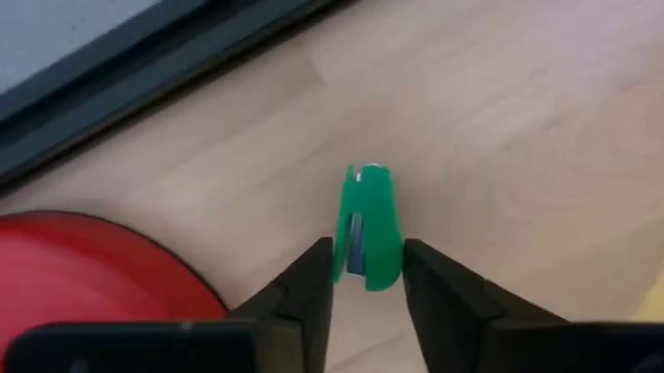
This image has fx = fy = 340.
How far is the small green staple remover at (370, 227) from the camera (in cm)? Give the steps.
Actual size ≈ 1.9 cm
Edge pixels: (337, 226), (399, 228)
Size in the image = √((399 − 337)² + (228 − 226)²) = 62 px
Distance = focal length × actual size / size in the image = 340 × 1.9 / 62 = 10.4 cm
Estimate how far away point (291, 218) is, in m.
0.12
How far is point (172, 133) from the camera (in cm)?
11.1
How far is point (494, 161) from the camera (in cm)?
11.1
